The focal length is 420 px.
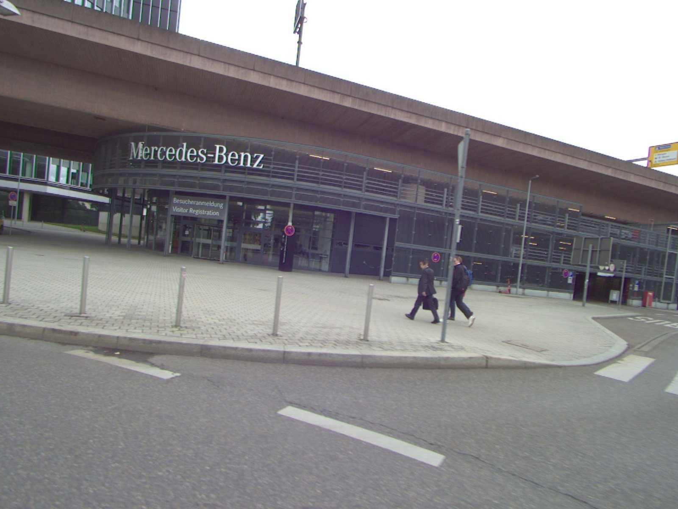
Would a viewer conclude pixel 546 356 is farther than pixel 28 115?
No

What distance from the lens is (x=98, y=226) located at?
2355 inches

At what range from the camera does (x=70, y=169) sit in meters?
65.2

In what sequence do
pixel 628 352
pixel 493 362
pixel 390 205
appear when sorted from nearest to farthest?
pixel 493 362 → pixel 628 352 → pixel 390 205

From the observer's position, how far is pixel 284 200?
24088 mm

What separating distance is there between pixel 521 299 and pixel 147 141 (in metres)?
24.7

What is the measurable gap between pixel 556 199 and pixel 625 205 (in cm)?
1674

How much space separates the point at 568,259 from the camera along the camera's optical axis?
32252mm

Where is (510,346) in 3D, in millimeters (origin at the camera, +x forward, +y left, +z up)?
(8895, -3659, -1899)

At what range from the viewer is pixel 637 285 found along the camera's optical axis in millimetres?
35760

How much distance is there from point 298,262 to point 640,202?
36.0m

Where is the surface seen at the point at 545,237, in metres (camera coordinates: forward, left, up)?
(37.58, -18.50, 1.46)

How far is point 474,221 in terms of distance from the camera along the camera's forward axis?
2891 cm

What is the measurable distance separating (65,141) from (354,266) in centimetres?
2854

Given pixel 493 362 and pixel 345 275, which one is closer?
pixel 493 362

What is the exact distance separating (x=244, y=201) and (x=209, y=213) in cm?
303

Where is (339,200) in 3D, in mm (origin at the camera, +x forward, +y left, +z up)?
(25849, -12, 3164)

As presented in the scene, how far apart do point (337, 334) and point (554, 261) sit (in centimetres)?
2932

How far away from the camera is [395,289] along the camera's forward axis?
903 inches

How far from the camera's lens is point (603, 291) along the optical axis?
150 feet

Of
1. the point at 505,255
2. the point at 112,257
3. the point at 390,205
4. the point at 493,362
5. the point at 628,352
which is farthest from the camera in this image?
the point at 505,255

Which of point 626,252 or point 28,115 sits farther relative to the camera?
point 626,252

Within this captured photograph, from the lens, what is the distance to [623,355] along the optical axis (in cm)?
1003
